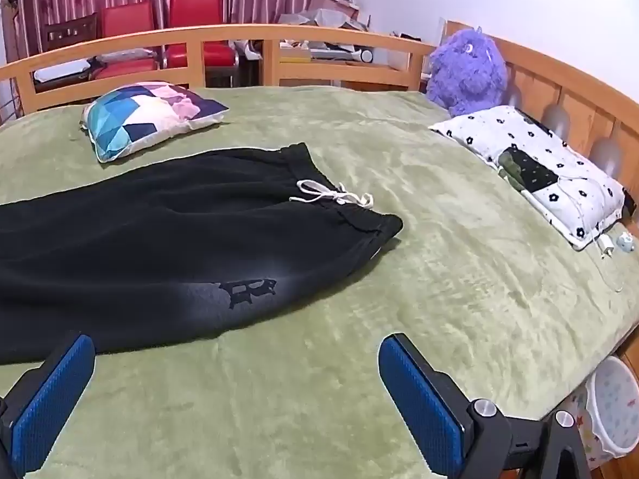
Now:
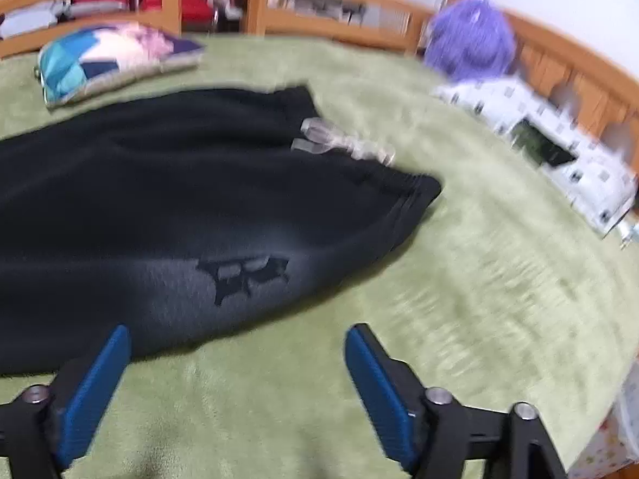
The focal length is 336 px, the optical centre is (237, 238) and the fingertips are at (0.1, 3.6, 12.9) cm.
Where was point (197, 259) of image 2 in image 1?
[220, 282]
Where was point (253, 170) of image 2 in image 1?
[258, 221]
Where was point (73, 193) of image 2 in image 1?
[136, 239]
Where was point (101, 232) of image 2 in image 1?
[156, 265]
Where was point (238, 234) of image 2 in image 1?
[247, 265]
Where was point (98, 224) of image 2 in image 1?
[154, 260]
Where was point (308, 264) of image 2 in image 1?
[290, 283]
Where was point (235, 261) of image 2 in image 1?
[243, 283]
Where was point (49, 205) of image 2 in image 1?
[119, 247]
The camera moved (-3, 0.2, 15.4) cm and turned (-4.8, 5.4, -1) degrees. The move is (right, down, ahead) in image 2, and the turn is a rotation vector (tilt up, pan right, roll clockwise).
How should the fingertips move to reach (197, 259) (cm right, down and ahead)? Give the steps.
Match in image 1: (220, 282)
Lens distortion: small
Without the rotation = (220, 282) rotated by (4.8, -5.4, 1) degrees = (188, 253)
Shift in x = 188 - 197 = -9 px, too small to triangulate
Estimated depth ~ 25.9 cm
Right of the camera = (x - centre x) * depth / focal length = (197 - 237) * 25.9 / 336 = -3.1 cm
Down from the camera = (y - centre y) * depth / focal length = (259 - 238) * 25.9 / 336 = 1.6 cm
Offset = (right, down, depth) - fingertips = (-3.1, 1.6, 25.9) - (0.1, 3.6, 12.9) = (-3.2, -2.0, 13.0) cm
Between the fingers? no
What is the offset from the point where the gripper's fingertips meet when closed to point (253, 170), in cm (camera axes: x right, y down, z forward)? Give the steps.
Match in image 1: (258, 221)
Lens distortion: small
Without the rotation = (258, 221) rotated by (4.8, -5.4, 1) degrees = (227, 193)
Shift in x = 227 - 253 = -26 px
Pixels from centre = 227 - 237 = -10 px
Depth = (focal length * move right - pixels from centre * move ahead) / shift = (336 * (-3) - (-10) * 15.4) / (-26) = (-1008 - (-154)) / (-26) = -854 / (-26) = 32.8 cm
Right of the camera ~ 1.7 cm
Down from the camera ~ -6.8 cm
Offset = (right, down, depth) - fingertips = (1.7, -6.8, 32.8) - (0.1, 3.6, 12.9) = (1.6, -10.4, 19.9) cm
Between the fingers? no
